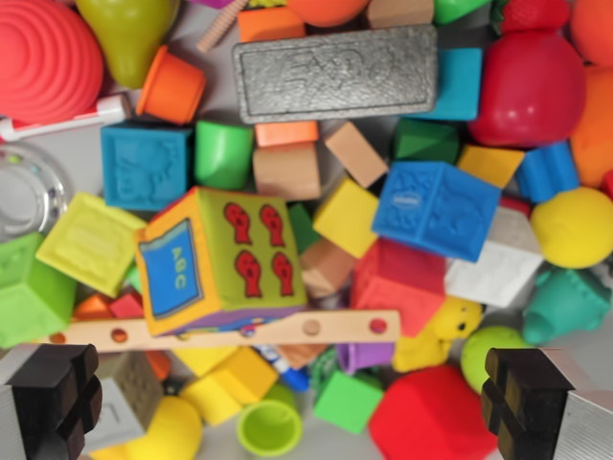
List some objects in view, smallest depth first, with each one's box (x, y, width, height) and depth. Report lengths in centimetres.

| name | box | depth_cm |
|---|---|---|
| blue rubber block | [373, 162, 128, 100] | 30.6 |
| blue rubber block | [405, 48, 78, 73] | 31.2 |
| red toy apple | [468, 32, 118, 116] | 31.2 |
| green toy pear | [76, 0, 104, 89] | 31.3 |
| orange plastic cup | [136, 46, 70, 79] | 32.9 |
| blue rubber block | [101, 122, 92, 89] | 33.3 |
| yellow ball | [532, 188, 81, 80] | 34.9 |
| yellow rubber block | [457, 145, 68, 44] | 35.2 |
| yellow rubber block | [313, 177, 65, 82] | 35.5 |
| blue rubber block | [515, 142, 64, 61] | 35.9 |
| wooden strip with holes | [39, 310, 361, 43] | 37.2 |
| yellow ball | [125, 396, 77, 64] | 39.6 |
| yellow rubber block | [210, 347, 69, 57] | 40.4 |
| yellow rubber block | [172, 346, 66, 32] | 41.2 |
| yellow rubber block | [180, 376, 62, 50] | 42.7 |
| green plastic cup | [237, 384, 66, 72] | 44.7 |

